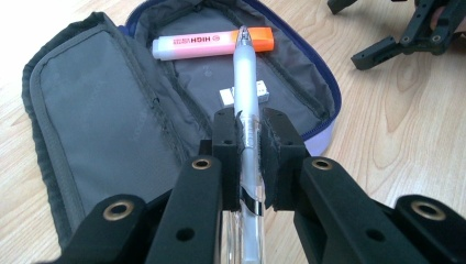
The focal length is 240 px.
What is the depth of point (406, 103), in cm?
24.2
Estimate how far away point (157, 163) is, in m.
0.168
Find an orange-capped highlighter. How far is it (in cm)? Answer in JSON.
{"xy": [178, 46], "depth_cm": 23.2}
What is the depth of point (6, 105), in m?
0.220
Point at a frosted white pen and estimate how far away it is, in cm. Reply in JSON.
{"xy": [250, 218], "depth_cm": 8.8}
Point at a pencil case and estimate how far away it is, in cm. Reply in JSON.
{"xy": [122, 107], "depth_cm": 18.8}
